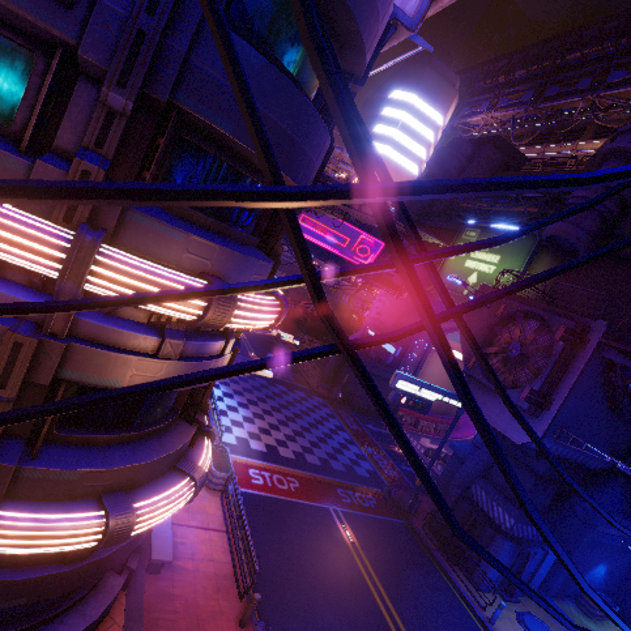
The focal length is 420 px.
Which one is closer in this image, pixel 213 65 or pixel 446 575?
pixel 213 65

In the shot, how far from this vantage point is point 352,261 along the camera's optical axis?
1377 inches

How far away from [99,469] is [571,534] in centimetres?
2403

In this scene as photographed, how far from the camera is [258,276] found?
8891 mm

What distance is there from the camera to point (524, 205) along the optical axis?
27228 mm

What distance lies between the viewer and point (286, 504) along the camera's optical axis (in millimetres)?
19413

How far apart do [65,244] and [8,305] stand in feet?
17.9

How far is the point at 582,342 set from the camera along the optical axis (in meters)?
17.4

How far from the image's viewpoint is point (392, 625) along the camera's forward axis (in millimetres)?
15519

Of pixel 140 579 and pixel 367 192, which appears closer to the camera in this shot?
pixel 367 192

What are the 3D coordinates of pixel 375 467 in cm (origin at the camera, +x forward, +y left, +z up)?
(2819, -399, -1011)

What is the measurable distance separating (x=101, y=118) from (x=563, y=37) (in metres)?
62.6

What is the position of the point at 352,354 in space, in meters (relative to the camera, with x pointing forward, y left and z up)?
(1.12, -0.10, -0.10)

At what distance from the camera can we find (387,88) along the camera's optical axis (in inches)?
2358

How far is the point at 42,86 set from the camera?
19.6 feet

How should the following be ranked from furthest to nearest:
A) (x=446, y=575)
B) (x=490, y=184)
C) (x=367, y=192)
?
(x=446, y=575) → (x=490, y=184) → (x=367, y=192)

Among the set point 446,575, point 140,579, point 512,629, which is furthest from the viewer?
point 446,575

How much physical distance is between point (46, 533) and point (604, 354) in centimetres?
1923

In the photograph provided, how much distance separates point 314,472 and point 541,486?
11.4 meters

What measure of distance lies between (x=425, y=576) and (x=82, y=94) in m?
21.8

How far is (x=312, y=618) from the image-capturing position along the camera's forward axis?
1408cm

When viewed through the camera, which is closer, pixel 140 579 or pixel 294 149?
pixel 294 149

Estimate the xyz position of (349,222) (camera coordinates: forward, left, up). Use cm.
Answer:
(3297, -265, 736)
